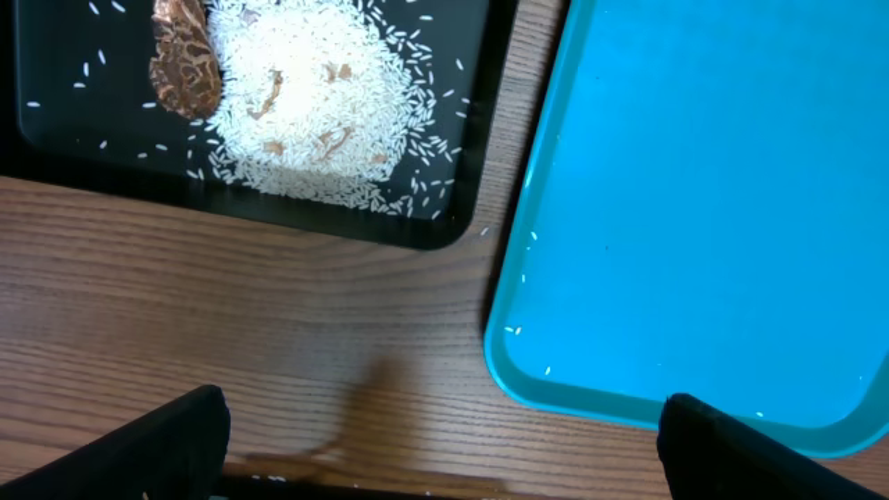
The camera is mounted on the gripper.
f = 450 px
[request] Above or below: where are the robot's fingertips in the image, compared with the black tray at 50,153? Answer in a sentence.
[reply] In the image, the robot's fingertips are below the black tray at 50,153.
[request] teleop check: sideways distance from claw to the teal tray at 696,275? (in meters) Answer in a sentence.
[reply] The lateral move that lines the hand up with the teal tray at 696,275 is 0.165 m right.
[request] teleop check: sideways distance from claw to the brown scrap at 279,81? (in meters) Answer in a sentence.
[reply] The lateral move that lines the hand up with the brown scrap at 279,81 is 0.091 m left.
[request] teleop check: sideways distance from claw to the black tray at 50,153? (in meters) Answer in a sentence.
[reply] The lateral move that lines the hand up with the black tray at 50,153 is 0.227 m left.
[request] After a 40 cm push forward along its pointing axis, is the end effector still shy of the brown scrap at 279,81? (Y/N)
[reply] N
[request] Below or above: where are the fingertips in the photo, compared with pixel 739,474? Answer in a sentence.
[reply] The fingertips appear above pixel 739,474 in the photo.
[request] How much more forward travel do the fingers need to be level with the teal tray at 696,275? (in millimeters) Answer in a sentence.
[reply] Depth-wise, along the approach, the teal tray at 696,275 lies in front of the fingers by 188 mm.
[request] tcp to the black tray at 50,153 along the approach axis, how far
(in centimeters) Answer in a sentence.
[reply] Looking down the gripper's axis, the fingertips are behind the black tray at 50,153 by 18.4 cm.
